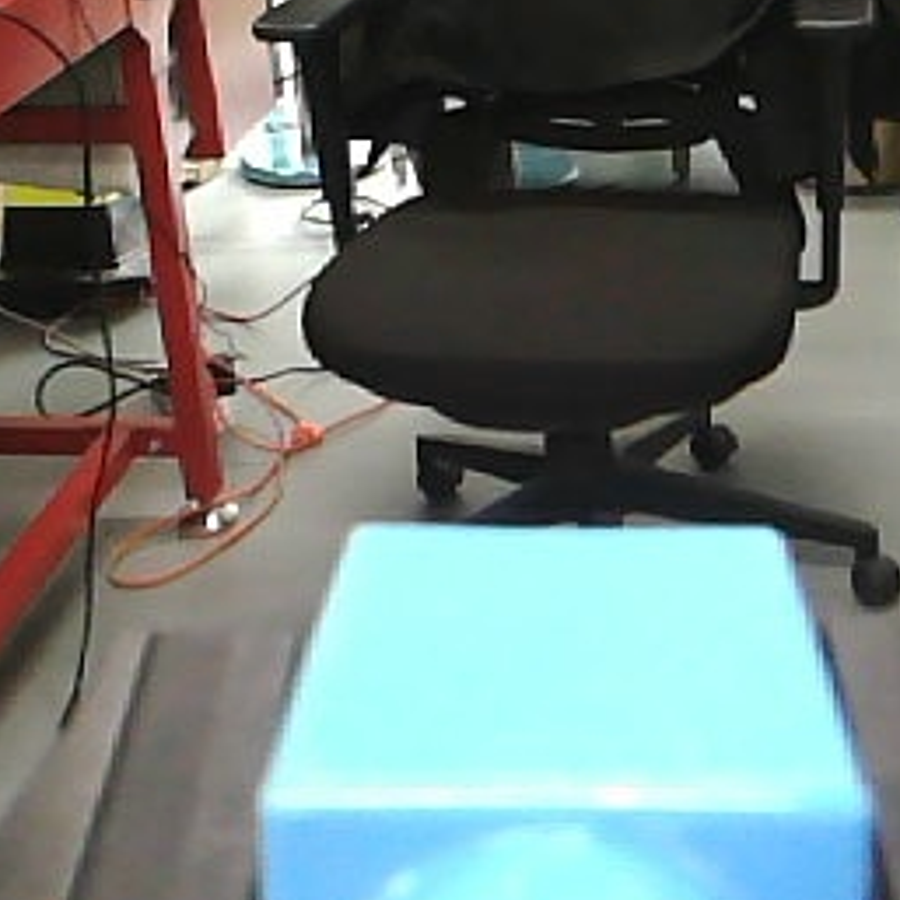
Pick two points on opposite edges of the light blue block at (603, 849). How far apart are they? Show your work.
Real size ~ 2.9 cm
Endpoints: (257, 849), (880, 849)
Apparent size = 880 - 257 = 623 px
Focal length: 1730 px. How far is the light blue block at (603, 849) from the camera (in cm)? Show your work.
Depth = focal length * real size / apparent size = 1730 * 2.9 / 623 = 8.1 cm
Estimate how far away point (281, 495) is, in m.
2.218
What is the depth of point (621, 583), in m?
0.098
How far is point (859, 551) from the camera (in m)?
1.932
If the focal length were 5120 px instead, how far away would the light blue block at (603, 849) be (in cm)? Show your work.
Depth = focal length * real size / apparent size = 5120 * 2.9 / 623 = 23.8 cm
